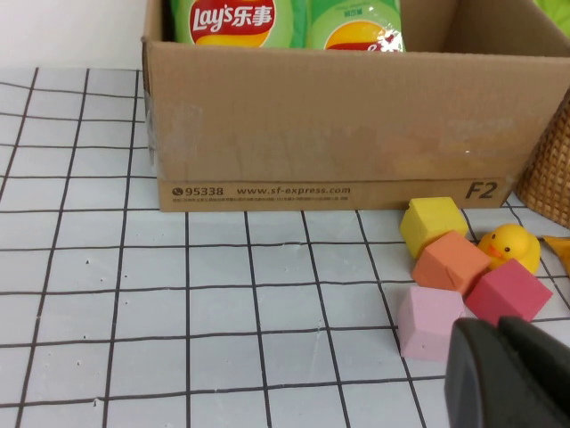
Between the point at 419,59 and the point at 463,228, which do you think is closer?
the point at 419,59

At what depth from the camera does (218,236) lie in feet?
1.46

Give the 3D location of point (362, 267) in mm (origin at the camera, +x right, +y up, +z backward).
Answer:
(66, -36, -439)

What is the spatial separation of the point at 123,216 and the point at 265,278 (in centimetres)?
13.3

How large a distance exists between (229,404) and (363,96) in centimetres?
22.8

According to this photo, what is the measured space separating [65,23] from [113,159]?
0.17 meters

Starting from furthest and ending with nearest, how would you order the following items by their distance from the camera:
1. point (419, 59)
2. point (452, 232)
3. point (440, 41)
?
point (440, 41), point (452, 232), point (419, 59)

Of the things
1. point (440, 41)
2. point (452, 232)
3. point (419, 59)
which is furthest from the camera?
point (440, 41)

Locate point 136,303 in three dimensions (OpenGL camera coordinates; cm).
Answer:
(-10.5, -5.8, -39.0)

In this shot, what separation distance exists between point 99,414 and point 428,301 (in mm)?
227

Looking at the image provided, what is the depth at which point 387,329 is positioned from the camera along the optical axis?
0.40 meters

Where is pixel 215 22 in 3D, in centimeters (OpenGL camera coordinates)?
(-5.1, 15.2, -41.2)

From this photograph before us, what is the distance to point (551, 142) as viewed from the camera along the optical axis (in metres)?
0.46

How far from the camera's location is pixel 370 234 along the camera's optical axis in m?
0.47

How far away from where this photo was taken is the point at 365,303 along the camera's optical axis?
413mm

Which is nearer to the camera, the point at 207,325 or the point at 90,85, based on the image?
the point at 207,325

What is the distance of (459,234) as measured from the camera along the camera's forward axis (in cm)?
42.8

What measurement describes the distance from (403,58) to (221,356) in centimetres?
23.5

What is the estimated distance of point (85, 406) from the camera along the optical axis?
0.33 meters

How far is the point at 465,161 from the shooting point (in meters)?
0.45

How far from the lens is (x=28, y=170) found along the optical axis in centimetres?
47.5

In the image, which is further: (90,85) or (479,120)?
(90,85)

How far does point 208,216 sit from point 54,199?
129 millimetres
